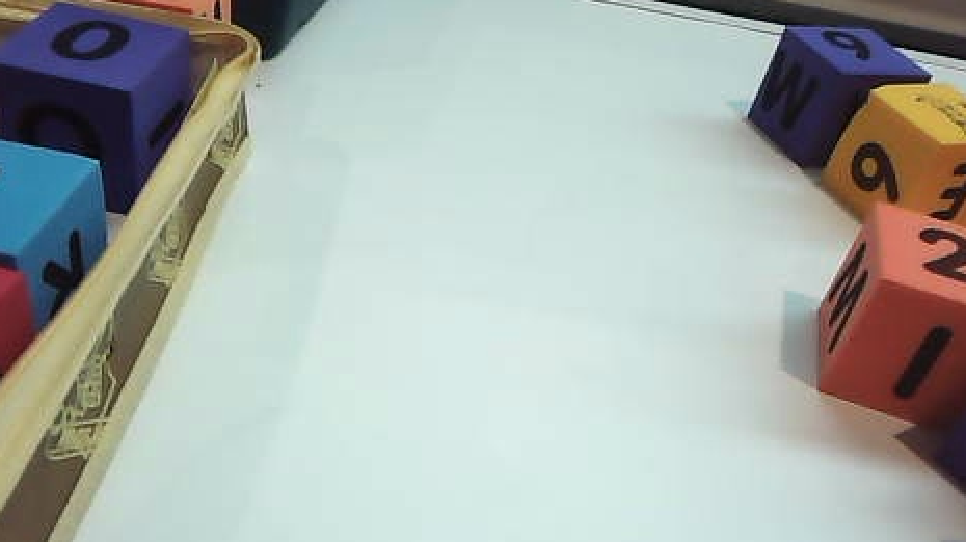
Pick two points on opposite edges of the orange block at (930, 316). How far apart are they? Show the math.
Actual size ≈ 6.8 cm
Opposite edges: (897, 414), (961, 227)
Apparent size = sqrt((961 - 897)^2 + (414 - 227)^2) = 198 px
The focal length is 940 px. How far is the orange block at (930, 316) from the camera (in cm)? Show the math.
Depth = focal length * actual size / apparent size = 940 * 6.8 / 198 = 32.3 cm
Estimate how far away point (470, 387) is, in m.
0.299
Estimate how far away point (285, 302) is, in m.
0.317
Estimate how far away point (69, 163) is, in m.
0.269
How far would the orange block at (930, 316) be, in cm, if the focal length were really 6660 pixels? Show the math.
Depth = focal length * actual size / apparent size = 6660 * 6.8 / 198 = 228.7 cm
